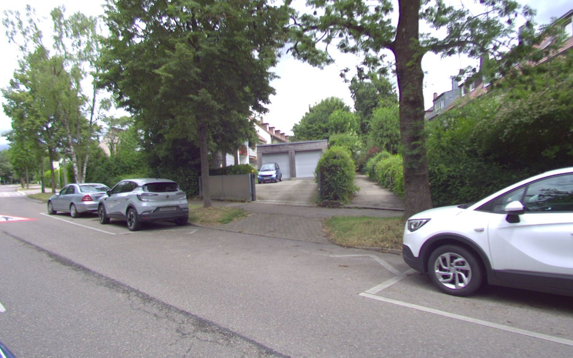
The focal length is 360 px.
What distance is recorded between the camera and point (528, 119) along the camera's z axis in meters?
8.88

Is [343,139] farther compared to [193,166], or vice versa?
[343,139]

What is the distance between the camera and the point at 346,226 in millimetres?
9342

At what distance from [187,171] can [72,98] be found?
1210 centimetres

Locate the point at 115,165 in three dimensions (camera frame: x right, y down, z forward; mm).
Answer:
(-15070, -1198, 31289)

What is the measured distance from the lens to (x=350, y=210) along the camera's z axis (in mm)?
13385

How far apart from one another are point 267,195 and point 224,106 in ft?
31.4

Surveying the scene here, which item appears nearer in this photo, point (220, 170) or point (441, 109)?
point (220, 170)

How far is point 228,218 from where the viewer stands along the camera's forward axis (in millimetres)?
12286

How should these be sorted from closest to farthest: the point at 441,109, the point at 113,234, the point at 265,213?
the point at 113,234, the point at 265,213, the point at 441,109

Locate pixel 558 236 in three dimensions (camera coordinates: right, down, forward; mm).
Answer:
(2832, 577, 3727)

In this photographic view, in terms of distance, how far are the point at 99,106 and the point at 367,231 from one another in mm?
23945

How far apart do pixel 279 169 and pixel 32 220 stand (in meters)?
18.6

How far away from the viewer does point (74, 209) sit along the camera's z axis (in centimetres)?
1484

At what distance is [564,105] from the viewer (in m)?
8.49

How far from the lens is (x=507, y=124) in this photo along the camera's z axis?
9592mm

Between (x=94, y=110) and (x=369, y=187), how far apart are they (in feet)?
67.4

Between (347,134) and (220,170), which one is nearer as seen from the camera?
(220,170)

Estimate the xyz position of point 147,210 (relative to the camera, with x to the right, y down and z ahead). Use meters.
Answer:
(-4.09, 0.89, 10.45)

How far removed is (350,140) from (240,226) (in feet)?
76.9

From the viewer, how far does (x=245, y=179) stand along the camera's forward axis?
17907 millimetres

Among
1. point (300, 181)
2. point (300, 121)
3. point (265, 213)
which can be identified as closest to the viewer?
point (265, 213)

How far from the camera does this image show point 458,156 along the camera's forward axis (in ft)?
35.8
